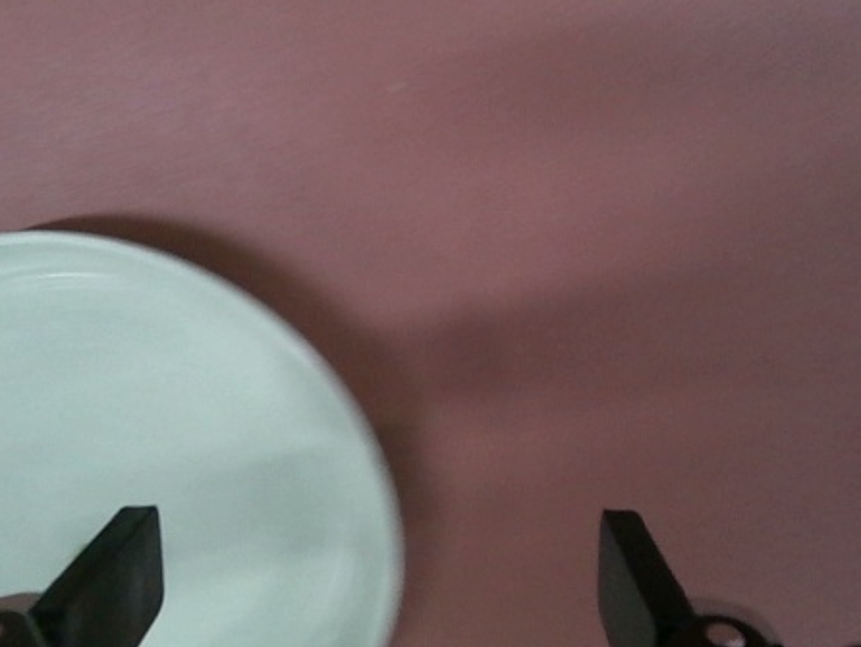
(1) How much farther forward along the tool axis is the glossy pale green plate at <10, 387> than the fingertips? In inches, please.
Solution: 3.1 in more.
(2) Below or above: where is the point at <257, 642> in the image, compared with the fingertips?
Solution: The point at <257, 642> appears below the fingertips in the image.
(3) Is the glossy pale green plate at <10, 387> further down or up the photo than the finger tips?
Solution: In the photo, the glossy pale green plate at <10, 387> appears further up.
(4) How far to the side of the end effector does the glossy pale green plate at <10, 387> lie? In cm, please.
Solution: About 12.5 cm to the left, I think.
